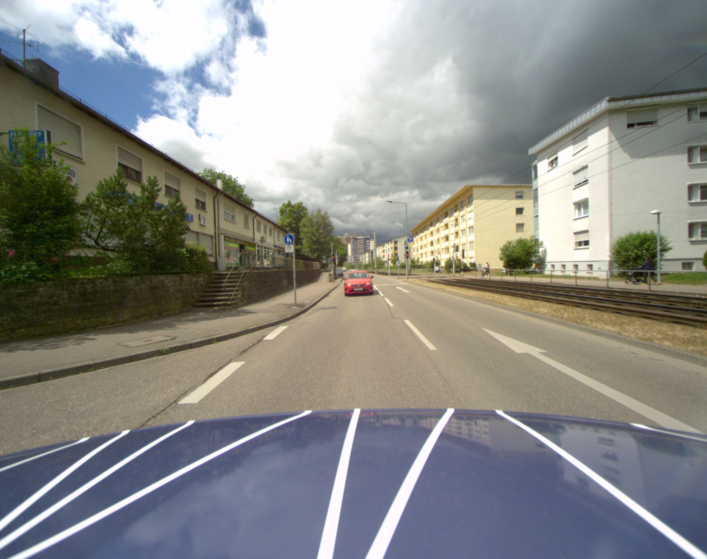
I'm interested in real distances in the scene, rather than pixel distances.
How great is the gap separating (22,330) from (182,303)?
447cm

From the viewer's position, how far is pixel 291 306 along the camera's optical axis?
12.4m

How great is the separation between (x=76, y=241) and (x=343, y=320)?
737cm

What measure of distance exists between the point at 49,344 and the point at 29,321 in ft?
2.01

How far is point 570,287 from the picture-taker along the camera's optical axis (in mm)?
16930

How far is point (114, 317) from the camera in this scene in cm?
741

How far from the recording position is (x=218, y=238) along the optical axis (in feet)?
71.0

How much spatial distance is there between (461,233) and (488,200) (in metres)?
8.29

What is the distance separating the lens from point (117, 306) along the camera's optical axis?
299 inches

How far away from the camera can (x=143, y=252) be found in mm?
8910

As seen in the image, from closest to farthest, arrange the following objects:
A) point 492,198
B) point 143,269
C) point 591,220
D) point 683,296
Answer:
point 143,269 → point 683,296 → point 591,220 → point 492,198

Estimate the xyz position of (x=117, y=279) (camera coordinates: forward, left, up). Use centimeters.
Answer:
(775, 651, 0)

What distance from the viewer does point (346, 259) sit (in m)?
77.6

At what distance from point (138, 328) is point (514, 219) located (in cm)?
5078

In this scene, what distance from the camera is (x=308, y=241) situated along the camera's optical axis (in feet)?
148

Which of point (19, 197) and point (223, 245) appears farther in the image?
point (223, 245)

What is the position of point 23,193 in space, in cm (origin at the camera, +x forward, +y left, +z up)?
(610, 721, 187)

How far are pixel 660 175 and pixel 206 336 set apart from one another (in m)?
30.2

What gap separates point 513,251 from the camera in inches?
1200

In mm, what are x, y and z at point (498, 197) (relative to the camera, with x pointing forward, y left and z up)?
(44975, -24039, 13478)

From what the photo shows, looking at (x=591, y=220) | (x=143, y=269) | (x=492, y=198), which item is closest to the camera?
(x=143, y=269)

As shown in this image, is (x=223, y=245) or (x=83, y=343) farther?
(x=223, y=245)

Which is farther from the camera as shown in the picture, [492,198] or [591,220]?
[492,198]
